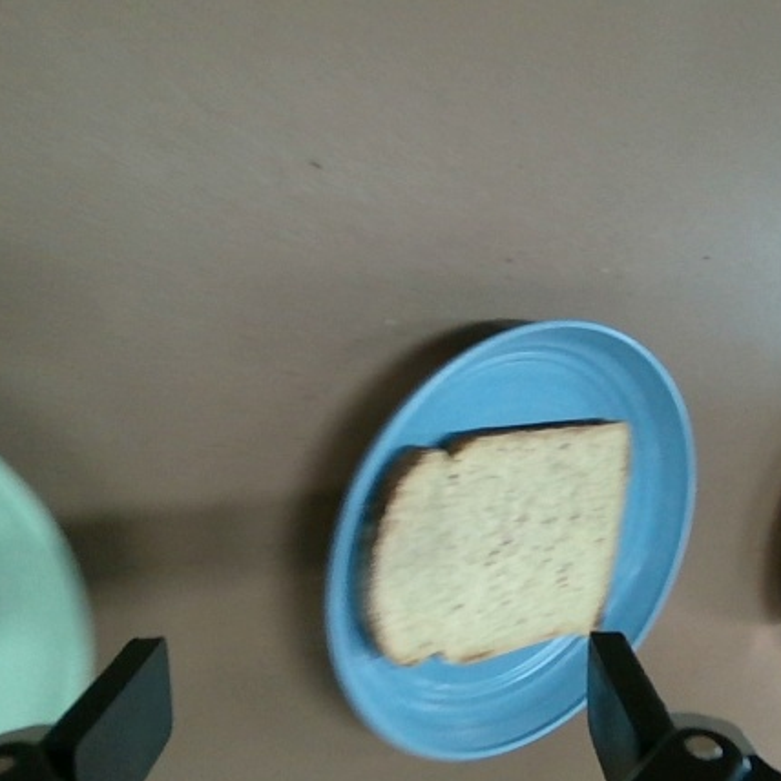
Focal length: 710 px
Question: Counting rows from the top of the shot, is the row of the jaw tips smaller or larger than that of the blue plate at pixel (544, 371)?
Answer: Larger

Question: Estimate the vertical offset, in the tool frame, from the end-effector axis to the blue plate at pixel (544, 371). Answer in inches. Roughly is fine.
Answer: Up: 2 inches

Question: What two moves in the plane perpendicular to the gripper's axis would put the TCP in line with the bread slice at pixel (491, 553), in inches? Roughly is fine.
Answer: 1 inch to the right; 1 inch down

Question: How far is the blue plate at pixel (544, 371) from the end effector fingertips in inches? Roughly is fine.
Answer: Roughly 7 inches

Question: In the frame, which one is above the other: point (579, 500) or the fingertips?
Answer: Point (579, 500)

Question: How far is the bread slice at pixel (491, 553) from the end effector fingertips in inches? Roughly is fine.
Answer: Roughly 6 inches

